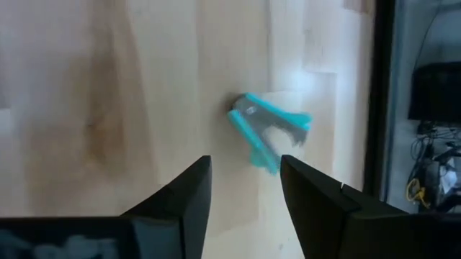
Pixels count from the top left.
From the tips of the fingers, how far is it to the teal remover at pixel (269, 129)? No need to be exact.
approximately 0.05 metres
